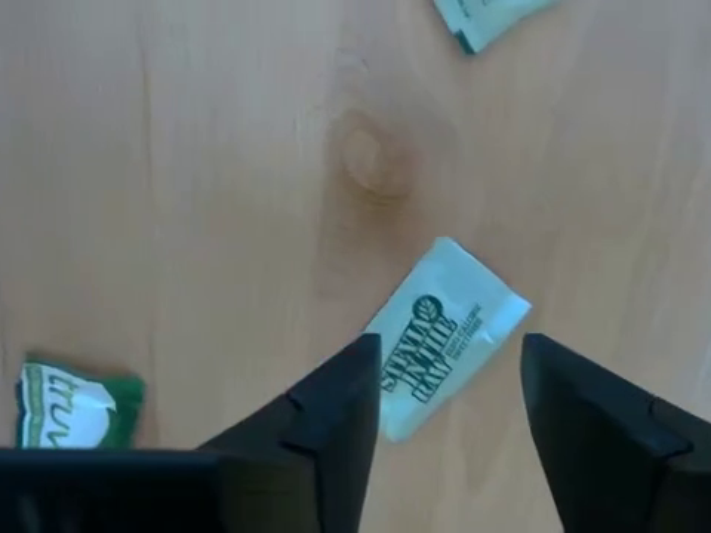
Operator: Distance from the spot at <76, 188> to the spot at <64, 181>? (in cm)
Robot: 0.4
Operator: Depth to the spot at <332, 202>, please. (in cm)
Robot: 13.6
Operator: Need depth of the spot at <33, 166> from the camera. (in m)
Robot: 0.139
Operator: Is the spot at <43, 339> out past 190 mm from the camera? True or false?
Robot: false
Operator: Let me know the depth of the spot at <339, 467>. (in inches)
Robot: 2.7
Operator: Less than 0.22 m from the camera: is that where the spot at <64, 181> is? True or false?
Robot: true
